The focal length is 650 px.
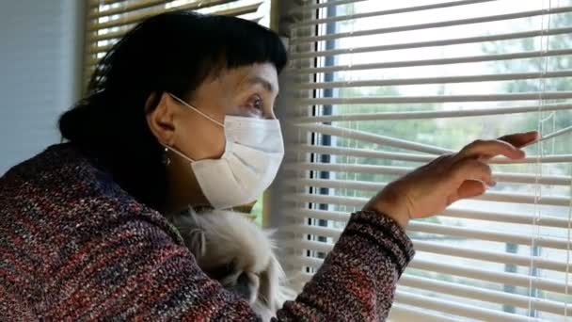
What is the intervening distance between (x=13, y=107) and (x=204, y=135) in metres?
1.00

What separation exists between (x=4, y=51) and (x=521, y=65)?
1351mm

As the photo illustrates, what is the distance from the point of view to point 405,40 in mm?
1163

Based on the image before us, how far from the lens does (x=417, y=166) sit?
44.8 inches

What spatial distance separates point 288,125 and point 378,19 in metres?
0.28

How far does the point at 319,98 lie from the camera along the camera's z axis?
1.29m

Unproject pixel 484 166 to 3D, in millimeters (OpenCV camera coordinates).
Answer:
(244, 6, 796)

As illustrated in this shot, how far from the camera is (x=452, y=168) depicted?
803 mm

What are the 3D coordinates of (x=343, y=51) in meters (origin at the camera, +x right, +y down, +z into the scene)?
(0.11, -0.21, 1.23)

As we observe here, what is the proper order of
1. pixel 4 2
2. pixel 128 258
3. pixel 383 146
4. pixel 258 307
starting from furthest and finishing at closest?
1. pixel 4 2
2. pixel 383 146
3. pixel 258 307
4. pixel 128 258

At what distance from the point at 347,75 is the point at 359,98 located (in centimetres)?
7

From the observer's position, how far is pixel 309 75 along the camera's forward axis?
4.33 feet

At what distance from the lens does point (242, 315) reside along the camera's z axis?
27.6 inches

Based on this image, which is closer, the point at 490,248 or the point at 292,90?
the point at 490,248

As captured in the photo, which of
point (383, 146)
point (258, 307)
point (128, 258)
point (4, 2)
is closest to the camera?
point (128, 258)

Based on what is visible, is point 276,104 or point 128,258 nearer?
point 128,258

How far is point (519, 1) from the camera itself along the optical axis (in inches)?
40.7

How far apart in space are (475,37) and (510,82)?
0.09m

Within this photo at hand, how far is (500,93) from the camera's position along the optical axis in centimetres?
103

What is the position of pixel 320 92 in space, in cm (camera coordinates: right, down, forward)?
(7, -14, 133)

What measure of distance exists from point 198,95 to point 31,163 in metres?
0.28

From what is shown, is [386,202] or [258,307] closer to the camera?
[386,202]

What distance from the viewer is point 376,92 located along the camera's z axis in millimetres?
1208
